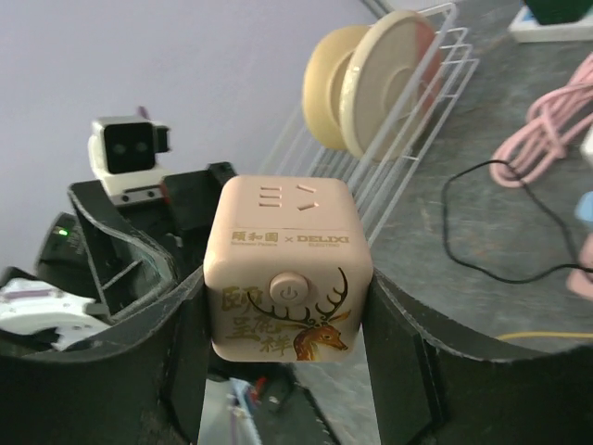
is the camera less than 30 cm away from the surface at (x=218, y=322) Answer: Yes
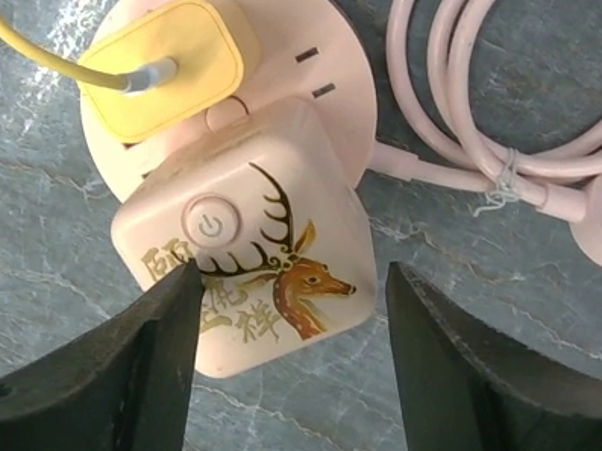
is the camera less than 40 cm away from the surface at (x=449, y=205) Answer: Yes
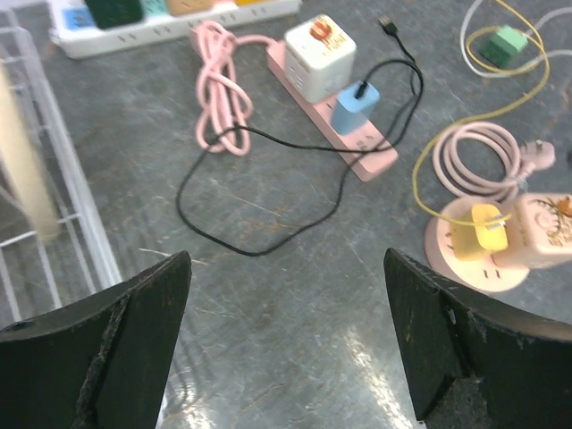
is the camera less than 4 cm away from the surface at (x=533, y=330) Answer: No
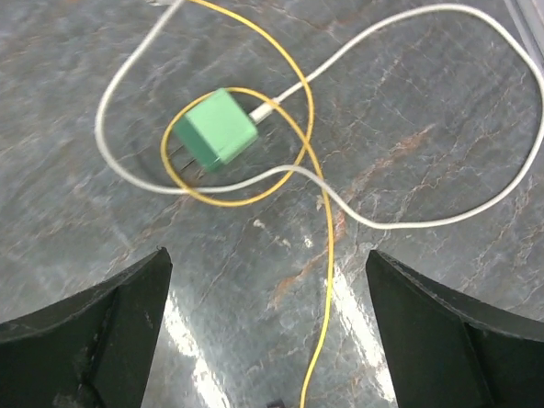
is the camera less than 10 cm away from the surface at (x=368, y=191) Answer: No
